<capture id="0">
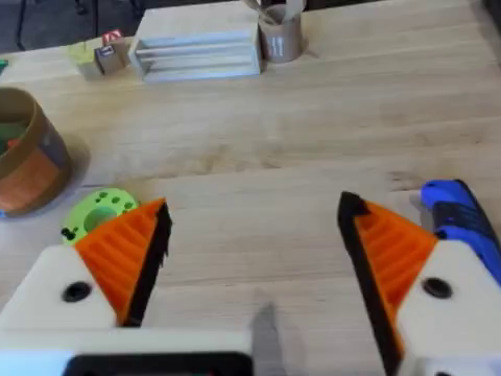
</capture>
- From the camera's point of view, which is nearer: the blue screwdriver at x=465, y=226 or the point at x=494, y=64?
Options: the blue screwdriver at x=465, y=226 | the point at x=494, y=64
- the blue screwdriver at x=465, y=226
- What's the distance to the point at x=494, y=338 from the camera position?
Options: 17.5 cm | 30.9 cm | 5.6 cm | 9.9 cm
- 9.9 cm
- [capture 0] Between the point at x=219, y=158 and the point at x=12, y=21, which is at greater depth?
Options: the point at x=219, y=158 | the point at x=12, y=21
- the point at x=12, y=21
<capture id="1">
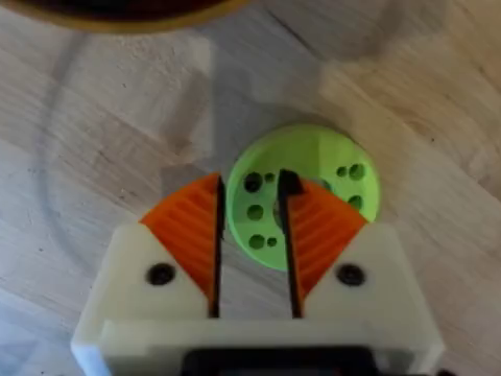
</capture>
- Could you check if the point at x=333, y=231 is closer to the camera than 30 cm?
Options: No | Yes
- Yes
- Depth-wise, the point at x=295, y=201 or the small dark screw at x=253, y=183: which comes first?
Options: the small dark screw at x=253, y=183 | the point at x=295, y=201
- the point at x=295, y=201
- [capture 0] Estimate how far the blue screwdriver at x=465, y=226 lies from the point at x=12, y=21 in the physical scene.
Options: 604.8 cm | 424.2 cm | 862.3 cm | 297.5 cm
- 297.5 cm
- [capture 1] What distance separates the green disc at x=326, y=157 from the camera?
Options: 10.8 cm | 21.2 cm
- 21.2 cm
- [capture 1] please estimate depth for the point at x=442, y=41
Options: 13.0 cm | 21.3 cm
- 21.3 cm
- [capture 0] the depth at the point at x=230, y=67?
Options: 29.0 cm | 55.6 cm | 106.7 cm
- 55.6 cm
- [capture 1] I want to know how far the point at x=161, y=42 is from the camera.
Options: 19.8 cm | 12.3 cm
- 19.8 cm
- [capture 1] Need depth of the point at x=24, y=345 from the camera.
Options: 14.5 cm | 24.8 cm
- 24.8 cm
